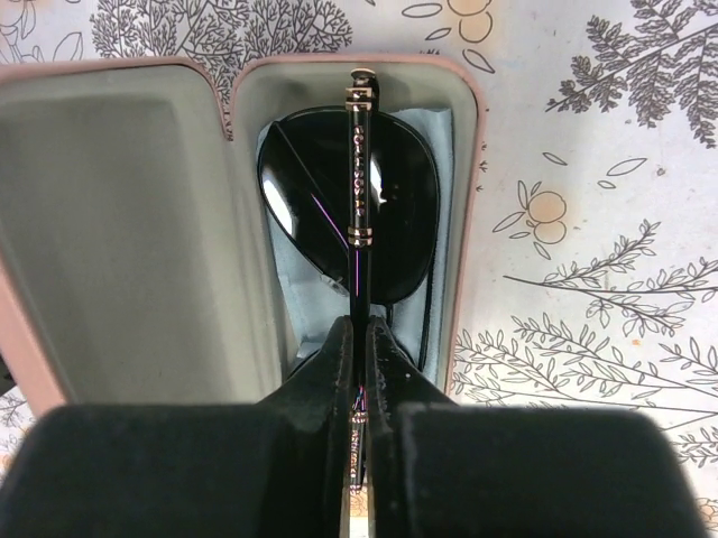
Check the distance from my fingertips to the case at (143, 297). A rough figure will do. 7 centimetres.
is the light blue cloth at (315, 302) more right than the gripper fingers No.
